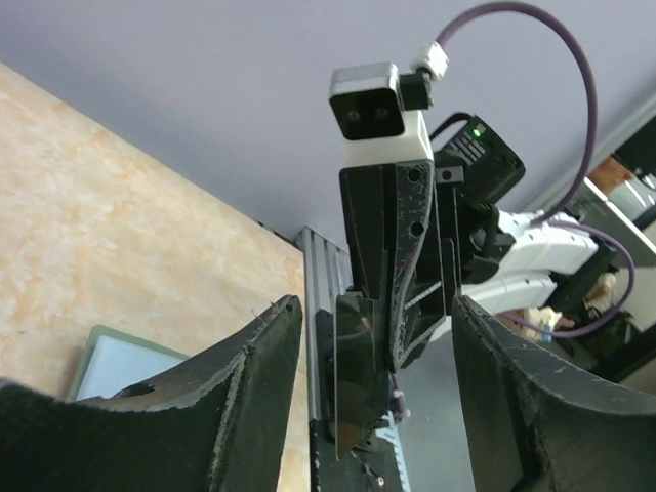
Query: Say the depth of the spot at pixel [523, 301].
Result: about 20.8 inches
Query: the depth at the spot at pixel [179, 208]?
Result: about 22.8 inches
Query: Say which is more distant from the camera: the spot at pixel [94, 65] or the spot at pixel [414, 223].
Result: the spot at pixel [94, 65]
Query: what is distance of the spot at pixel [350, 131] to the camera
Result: about 11.1 inches
